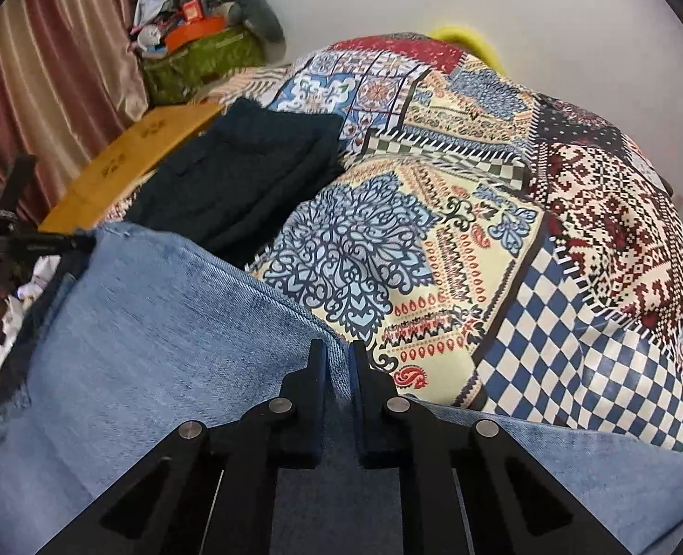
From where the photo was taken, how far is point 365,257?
0.16 meters

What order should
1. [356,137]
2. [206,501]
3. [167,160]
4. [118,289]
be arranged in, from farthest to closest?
1. [356,137]
2. [167,160]
3. [118,289]
4. [206,501]

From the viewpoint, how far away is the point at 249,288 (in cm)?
13.9

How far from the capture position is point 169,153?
46.2cm

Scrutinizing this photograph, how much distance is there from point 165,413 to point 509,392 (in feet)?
0.61

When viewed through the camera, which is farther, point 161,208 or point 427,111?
point 427,111

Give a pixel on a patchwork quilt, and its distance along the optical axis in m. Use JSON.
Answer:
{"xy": [459, 232], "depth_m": 0.168}

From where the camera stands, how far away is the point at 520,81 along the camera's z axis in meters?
0.80

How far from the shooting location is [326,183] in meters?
0.25

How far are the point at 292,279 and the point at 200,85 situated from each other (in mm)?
1404

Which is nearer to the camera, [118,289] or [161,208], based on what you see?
[118,289]

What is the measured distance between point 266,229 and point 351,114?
0.872ft

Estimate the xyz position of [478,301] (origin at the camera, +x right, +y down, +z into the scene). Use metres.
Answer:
(0.077, 0.013, 0.148)

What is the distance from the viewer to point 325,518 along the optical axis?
8.9cm

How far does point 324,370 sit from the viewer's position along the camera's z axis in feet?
0.32

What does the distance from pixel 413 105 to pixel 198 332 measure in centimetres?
35.5

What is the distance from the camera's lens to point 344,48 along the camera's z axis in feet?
1.29

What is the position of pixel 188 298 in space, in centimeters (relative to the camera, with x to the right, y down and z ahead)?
(-8.1, 1.1, 13.6)
